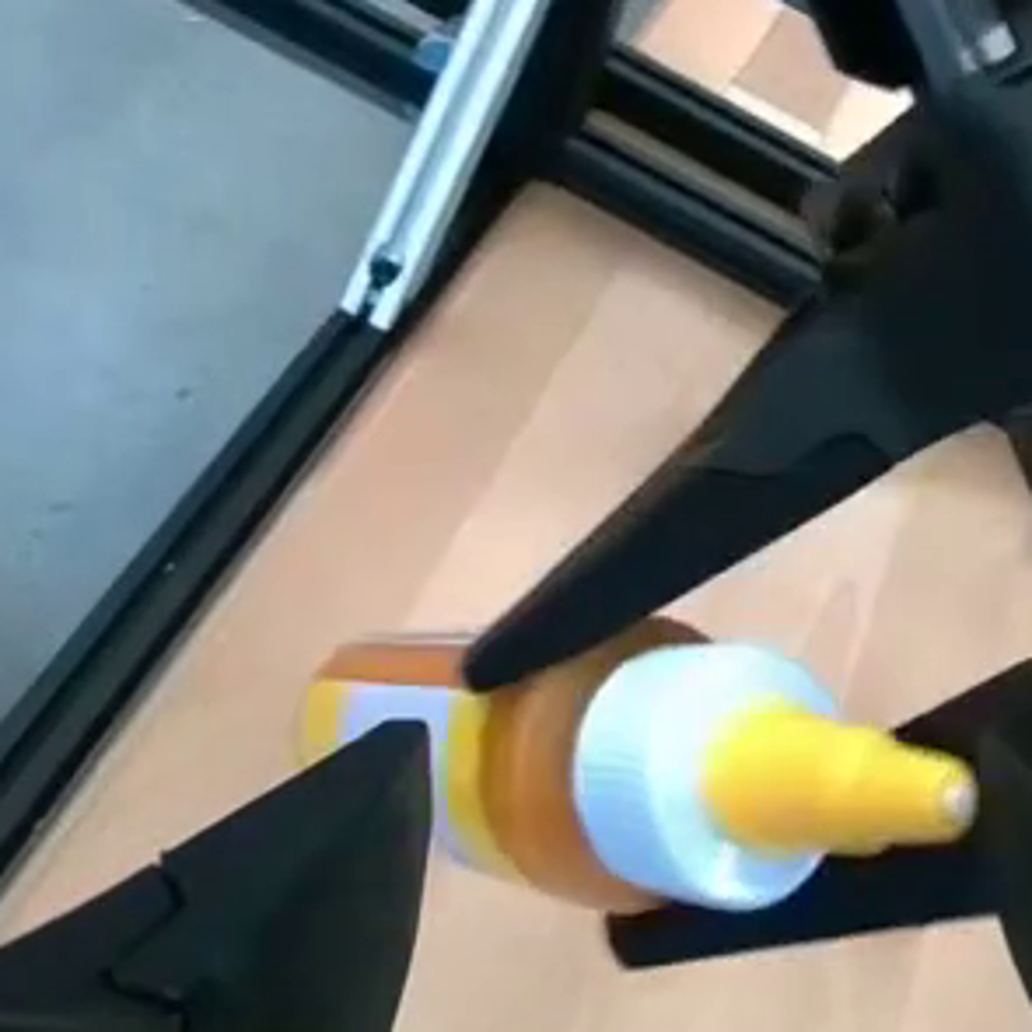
I'm about to grab the yellow nozzle located at x=813, y=785. How wide is it?
1.2 cm
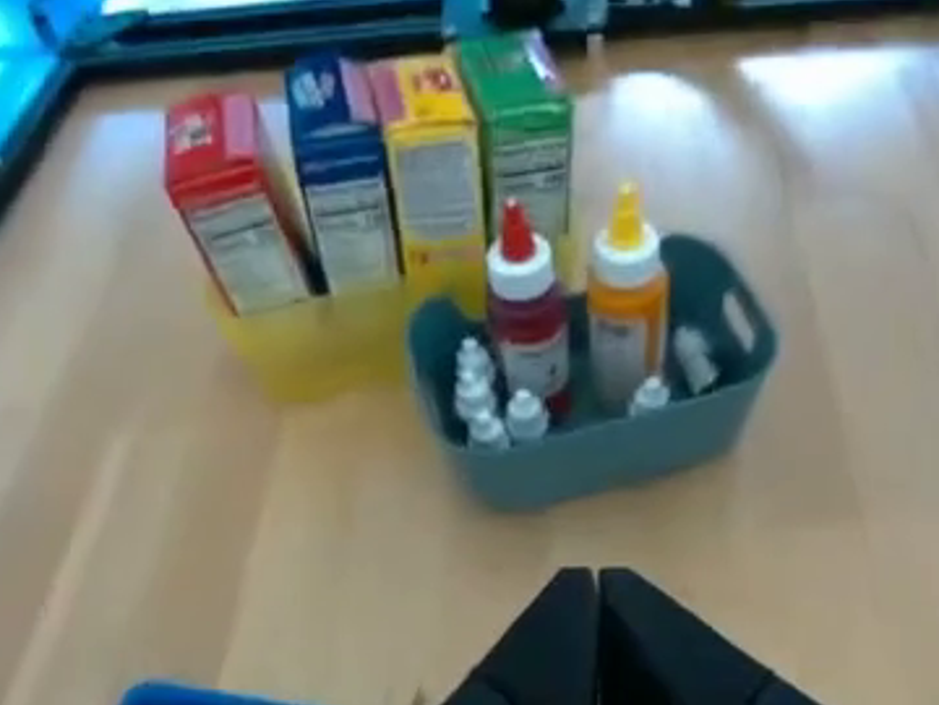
I'm about to grab the orange bottle located at x=627, y=293. How wide is it?
A. 5.2 cm
B. 13.0 cm
C. 8.2 cm
D. 3.3 cm
D
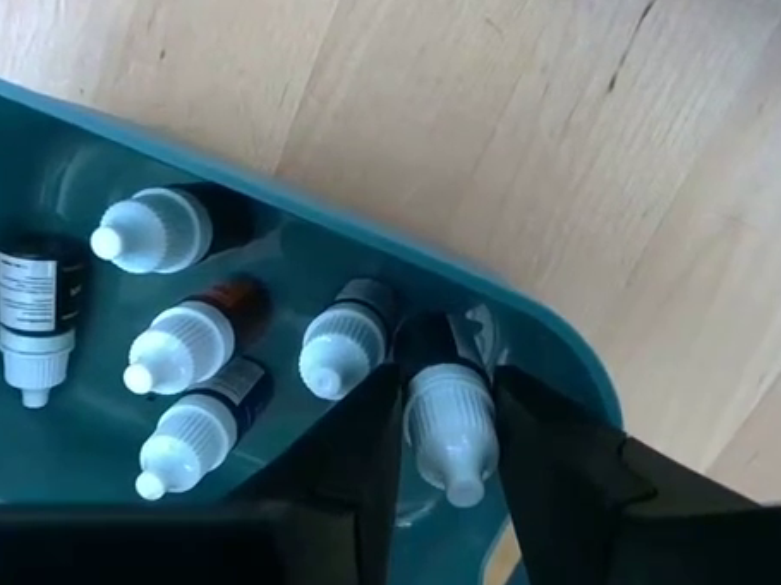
I'm about to grab the tiny white-capped bottle located at x=174, y=223. How wide is it?
1.7 cm
